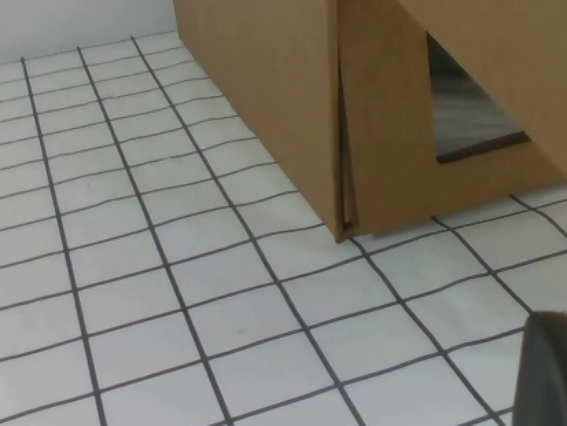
1. how far away is the point at (x=78, y=65) from the camera in this shot
63.6 cm.
2. Can you tell how far the point at (x=207, y=186) is from the camera?
46.4 cm.
3. Between the point at (x=32, y=270) and the point at (x=175, y=140), what's closest to the camera?
The point at (x=32, y=270).
4. how far the point at (x=32, y=270) from the point at (x=50, y=348)
6.3 cm.
5. Find the distance between the point at (x=290, y=69) and the point at (x=175, y=140).
13.6 cm.
